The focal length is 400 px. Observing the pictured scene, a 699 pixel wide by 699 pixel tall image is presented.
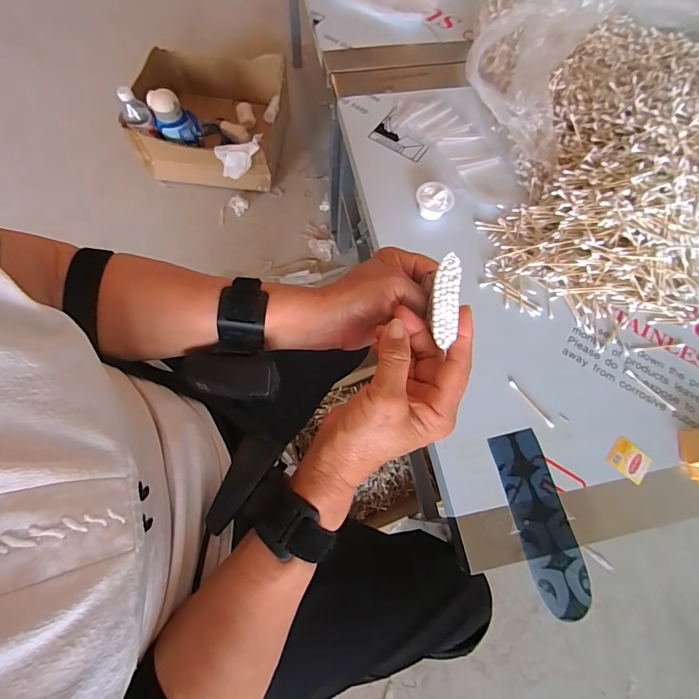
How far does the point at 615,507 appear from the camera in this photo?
0.451 meters

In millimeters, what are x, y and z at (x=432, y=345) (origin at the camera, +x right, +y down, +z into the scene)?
(62, -3, 296)

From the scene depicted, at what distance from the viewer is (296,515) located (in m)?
0.246

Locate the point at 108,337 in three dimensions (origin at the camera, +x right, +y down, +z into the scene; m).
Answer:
(-0.174, -0.009, 0.287)

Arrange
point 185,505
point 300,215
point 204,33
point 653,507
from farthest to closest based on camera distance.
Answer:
point 204,33 → point 300,215 → point 653,507 → point 185,505

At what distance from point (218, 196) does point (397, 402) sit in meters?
1.096

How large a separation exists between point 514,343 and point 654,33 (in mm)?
719

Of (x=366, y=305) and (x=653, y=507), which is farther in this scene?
(x=653, y=507)

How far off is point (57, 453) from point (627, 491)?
0.545m

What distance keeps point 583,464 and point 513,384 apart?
11.9cm

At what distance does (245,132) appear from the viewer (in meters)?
1.173

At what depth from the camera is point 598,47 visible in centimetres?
72.9

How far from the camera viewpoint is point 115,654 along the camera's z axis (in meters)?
0.167

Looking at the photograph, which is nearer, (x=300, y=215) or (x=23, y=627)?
(x=23, y=627)

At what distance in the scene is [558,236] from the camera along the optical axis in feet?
1.807

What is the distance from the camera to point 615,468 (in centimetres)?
46.9

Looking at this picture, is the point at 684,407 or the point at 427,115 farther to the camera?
the point at 427,115

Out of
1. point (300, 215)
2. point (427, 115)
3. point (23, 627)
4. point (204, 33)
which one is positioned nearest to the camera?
point (23, 627)

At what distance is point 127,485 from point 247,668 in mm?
129

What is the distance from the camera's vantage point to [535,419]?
48.5cm

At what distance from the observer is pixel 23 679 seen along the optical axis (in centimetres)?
13.8

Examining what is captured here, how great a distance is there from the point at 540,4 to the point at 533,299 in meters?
0.439

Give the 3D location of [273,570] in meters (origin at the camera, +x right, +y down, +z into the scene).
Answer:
(-0.046, 0.133, 0.239)
